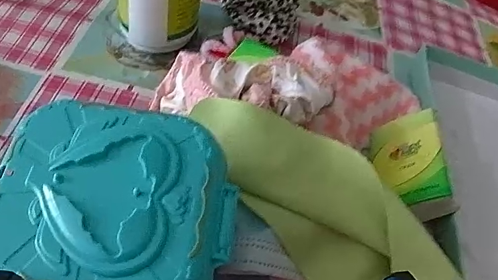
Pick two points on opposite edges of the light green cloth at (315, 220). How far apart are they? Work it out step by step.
True size ≈ 5.1 cm
Edges: (280, 245), (379, 176)
Size in pixels = √((379 − 280)² + (245 − 176)²) = 121 px
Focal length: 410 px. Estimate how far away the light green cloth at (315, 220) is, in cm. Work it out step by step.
Distance = focal length × true size ÷ size in pixels = 410 × 5.1 ÷ 121 = 17.3 cm
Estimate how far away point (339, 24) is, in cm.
33.1
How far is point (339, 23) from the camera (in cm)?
33.2
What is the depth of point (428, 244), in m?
0.158
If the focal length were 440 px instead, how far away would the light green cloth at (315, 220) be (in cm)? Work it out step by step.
Distance = focal length × true size ÷ size in pixels = 440 × 5.1 ÷ 121 = 18.5 cm
